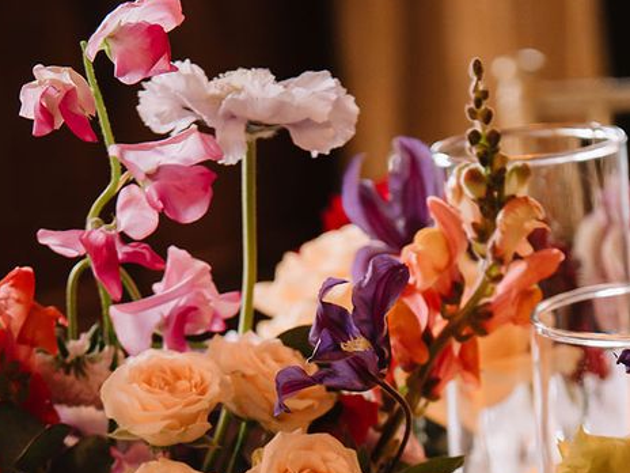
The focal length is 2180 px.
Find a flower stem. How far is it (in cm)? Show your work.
Position in the image: (249, 234)
Opposite edges: (247, 330), (250, 140)
Apparent size = sqrt((250 - 247)^2 + (330 - 140)^2) = 190 px
Real size ≈ 6.0 cm
Depth = focal length * real size / apparent size = 2180 * 6.0 / 190 = 68.8 cm
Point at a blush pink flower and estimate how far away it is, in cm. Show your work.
Position in the image: (250, 108)
Opposite edges: (139, 99), (359, 113)
Apparent size = sqrt((359 - 139)^2 + (113 - 99)^2) = 220 px
Real size ≈ 6.6 cm
Depth = focal length * real size / apparent size = 2180 * 6.6 / 220 = 65.4 cm
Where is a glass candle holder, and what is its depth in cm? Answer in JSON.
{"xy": [615, 330], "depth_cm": 71.2}
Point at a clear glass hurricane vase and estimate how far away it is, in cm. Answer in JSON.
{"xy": [592, 257], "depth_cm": 83.4}
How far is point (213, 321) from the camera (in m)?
0.705
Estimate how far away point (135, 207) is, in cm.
66.5
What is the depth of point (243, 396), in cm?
65.5
